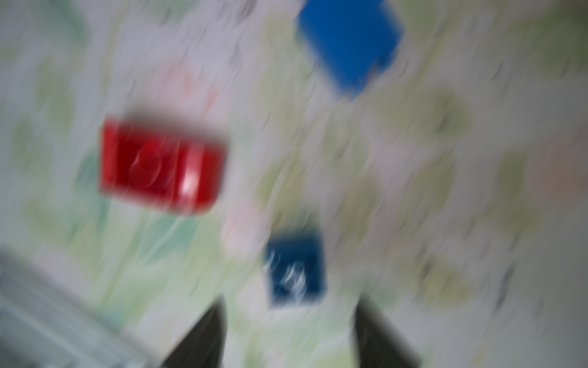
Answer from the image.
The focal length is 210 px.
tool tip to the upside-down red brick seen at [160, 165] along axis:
0.05 meters
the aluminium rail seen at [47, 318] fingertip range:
0.21 meters
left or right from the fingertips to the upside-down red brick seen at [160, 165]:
Left
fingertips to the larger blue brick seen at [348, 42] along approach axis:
0.05 meters
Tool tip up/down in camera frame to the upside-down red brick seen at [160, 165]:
Up
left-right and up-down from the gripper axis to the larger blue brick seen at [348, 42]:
Right: 0.03 meters and up: 0.10 meters
